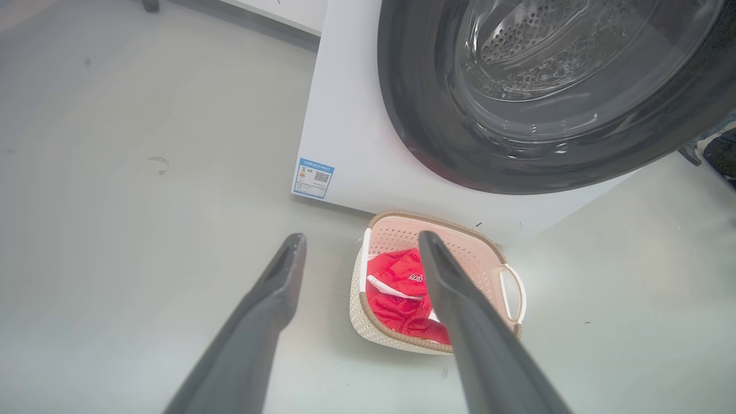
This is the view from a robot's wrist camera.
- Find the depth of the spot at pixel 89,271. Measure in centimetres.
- 44.3cm
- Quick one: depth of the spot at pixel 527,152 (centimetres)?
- 44.1cm
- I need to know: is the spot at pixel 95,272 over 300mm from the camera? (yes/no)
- yes
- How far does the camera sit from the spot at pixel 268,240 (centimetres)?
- 57.9cm
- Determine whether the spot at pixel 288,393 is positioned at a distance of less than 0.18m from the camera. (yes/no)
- no
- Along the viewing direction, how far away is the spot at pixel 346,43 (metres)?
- 0.357m
